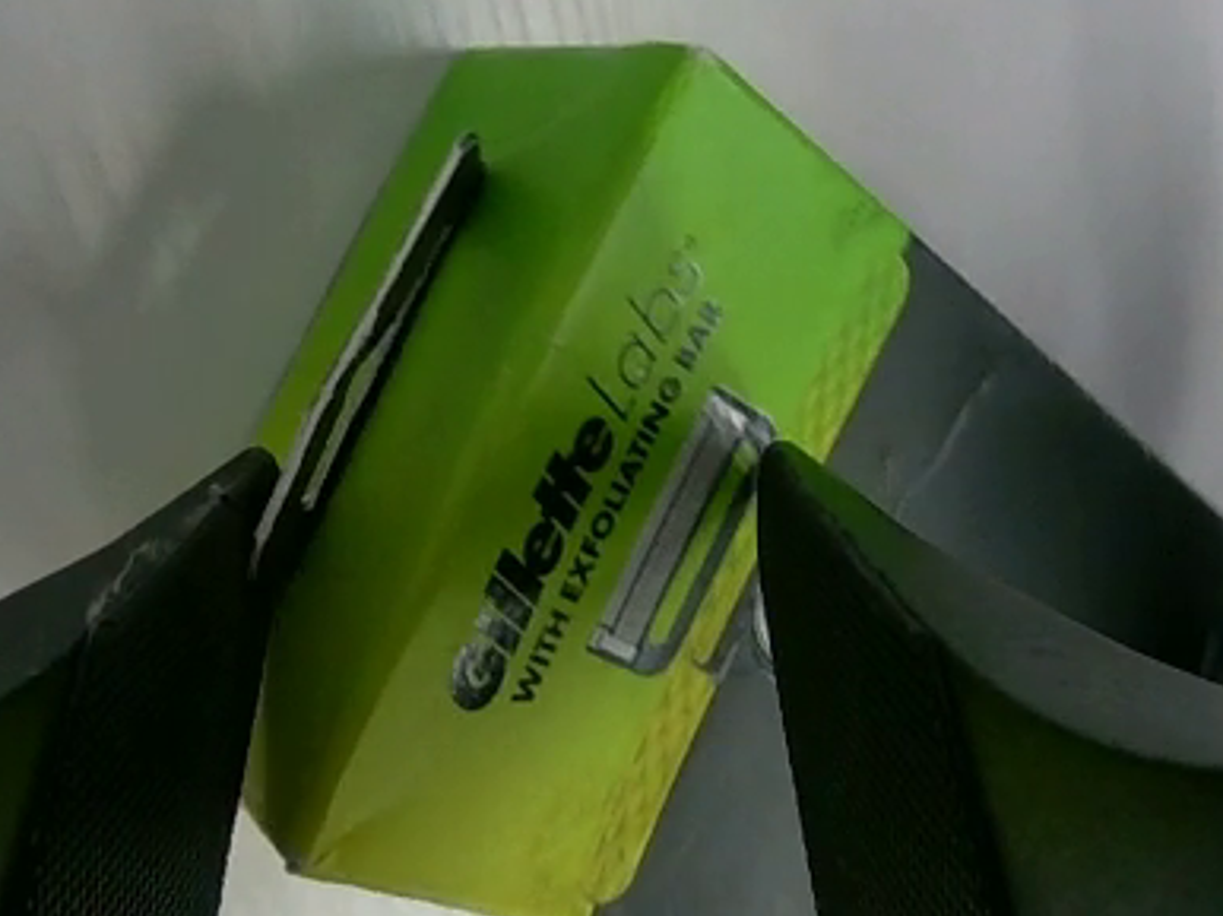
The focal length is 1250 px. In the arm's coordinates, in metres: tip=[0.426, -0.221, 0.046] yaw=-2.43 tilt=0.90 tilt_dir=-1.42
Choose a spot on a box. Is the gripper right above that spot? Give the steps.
Box: at (521, 708)
Going straight down, the gripper lands at: (508, 473)
Error right in the image ≈ -0.009 m
Error up in the image ≈ -0.021 m
Image right, in the arm's axes = (cos(yaw), sin(yaw)) = (cos(-2.43), sin(-2.43)) = (-0.757, -0.653)
Image up, in the arm's axes = (-sin(yaw), cos(yaw)) = (0.653, -0.757)
Move = error right * image right + error up * image up = -0.009 * (-0.757, -0.653) + (-0.021) * (0.653, -0.757) = (-0.007, 0.022) m
Target = tip + move = (0.426, -0.221) + (-0.007, 0.022) = (0.419, -0.199) m
Distance to move = sqrt((-0.007)^2 + 0.022^2) = 0.023 m
Lined up (within 0.02 m)? 0.023 >= 0.02, so no
